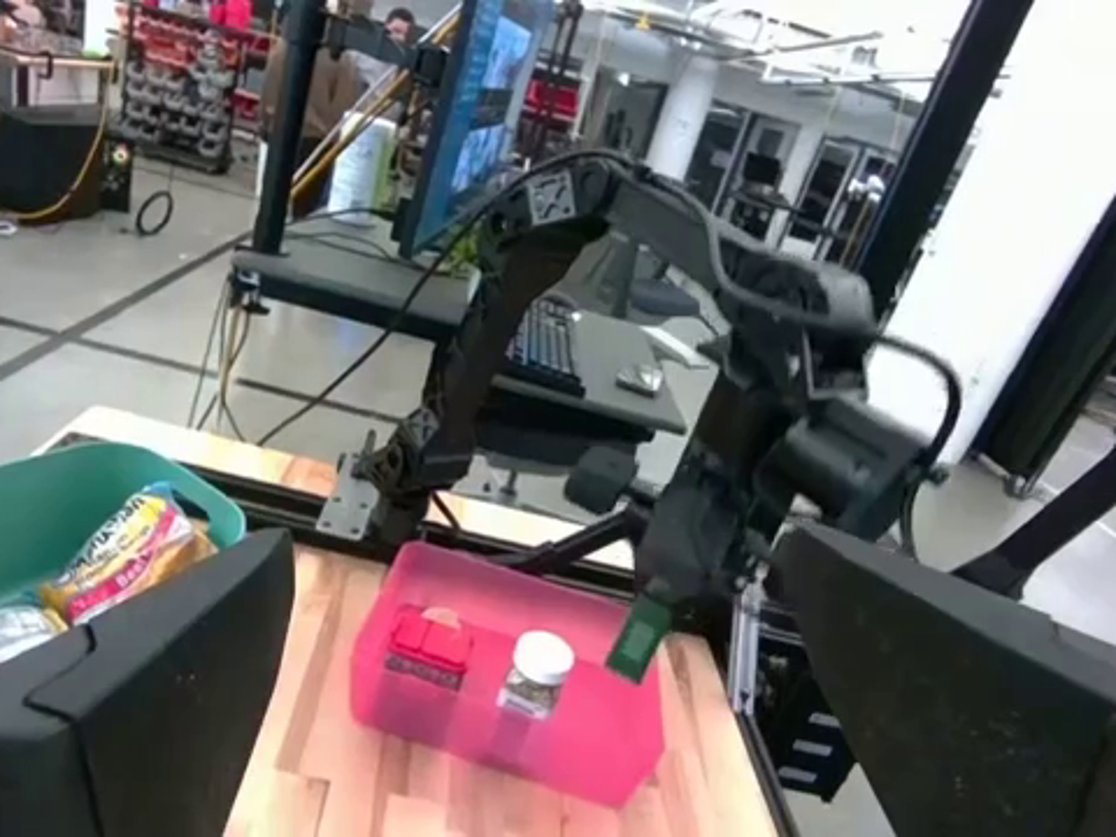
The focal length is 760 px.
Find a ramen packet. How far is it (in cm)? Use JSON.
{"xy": [149, 542], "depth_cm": 59.7}
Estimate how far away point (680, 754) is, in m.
0.662
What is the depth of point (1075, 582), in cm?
340.7
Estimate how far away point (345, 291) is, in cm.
119.6
